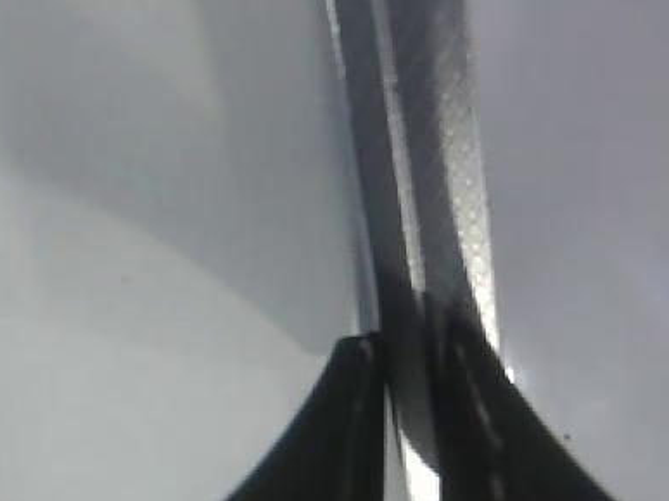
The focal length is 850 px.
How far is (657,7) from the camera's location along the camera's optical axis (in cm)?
14.4

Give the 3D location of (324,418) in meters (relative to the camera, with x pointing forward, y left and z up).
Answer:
(0.095, 0.001, -0.018)

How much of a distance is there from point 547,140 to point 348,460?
0.284ft

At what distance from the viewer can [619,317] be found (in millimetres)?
174

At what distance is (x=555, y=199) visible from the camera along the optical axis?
160 millimetres

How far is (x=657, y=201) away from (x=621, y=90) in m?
0.025

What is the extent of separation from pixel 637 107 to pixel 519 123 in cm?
2.2

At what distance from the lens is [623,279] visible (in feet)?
0.557

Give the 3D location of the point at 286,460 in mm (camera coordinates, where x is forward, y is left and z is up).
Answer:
(88, 5, -21)

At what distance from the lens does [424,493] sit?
165mm

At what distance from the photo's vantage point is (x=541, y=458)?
8.7cm

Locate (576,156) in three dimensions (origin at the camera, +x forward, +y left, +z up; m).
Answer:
(0.157, -0.046, 0.018)

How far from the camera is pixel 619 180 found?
16.0 cm

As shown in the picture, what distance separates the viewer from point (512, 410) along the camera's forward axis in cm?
9.6

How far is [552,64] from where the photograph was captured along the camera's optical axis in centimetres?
14.8
